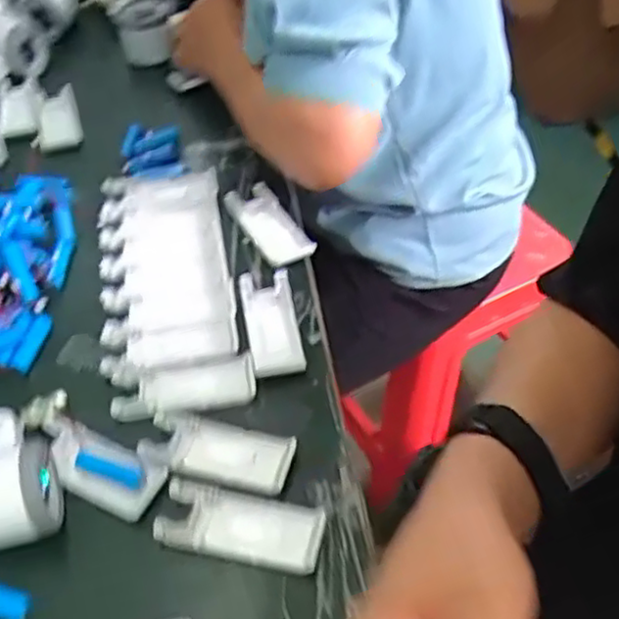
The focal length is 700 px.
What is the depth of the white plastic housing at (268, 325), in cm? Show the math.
Opposite edges: (249, 274), (270, 378)
Physical span ≈ 8.4 cm
Apparent span = √((270 − 249)² + (378 − 274)²) = 106 px
Distance from the camera = focal length × physical span / apparent span = 700 × 8.4 / 106 = 55.5 cm
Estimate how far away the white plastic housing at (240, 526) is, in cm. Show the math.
Opposite edges: (156, 517), (319, 553)
Physical span ≈ 10.7 cm
Apparent span = √((319 − 156)² + (553 − 517)²) = 167 px
Distance from the camera = focal length × physical span / apparent span = 700 × 10.7 / 167 = 44.9 cm
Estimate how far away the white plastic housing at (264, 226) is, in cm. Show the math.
Opposite edges: (234, 191), (294, 263)
Physical span ≈ 8.4 cm
Apparent span = √((294 − 234)² + (263 − 191)²) = 94 px
Distance from the camera = focal length × physical span / apparent span = 700 × 8.4 / 94 = 62.6 cm
